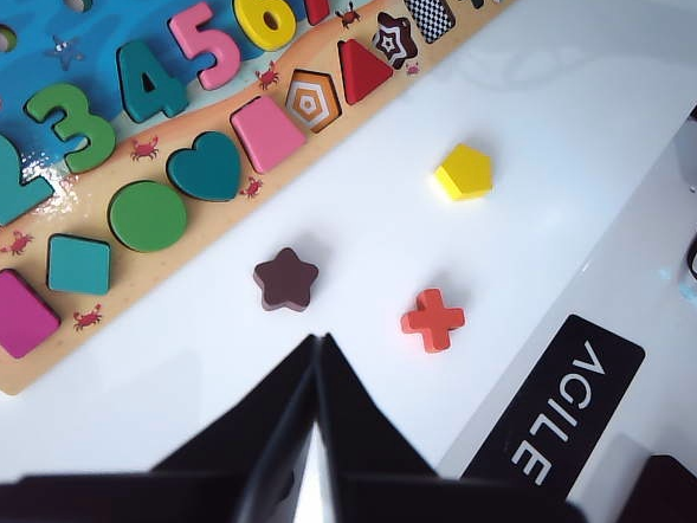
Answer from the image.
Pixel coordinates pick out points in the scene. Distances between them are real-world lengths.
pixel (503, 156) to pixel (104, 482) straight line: 33.5 cm
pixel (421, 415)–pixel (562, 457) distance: 11.6 cm
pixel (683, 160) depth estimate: 42.7 cm
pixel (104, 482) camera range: 6.3 cm
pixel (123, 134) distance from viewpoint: 25.6 cm
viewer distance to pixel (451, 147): 34.5 cm
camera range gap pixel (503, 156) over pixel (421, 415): 6.5 cm
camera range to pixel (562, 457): 34.2 cm
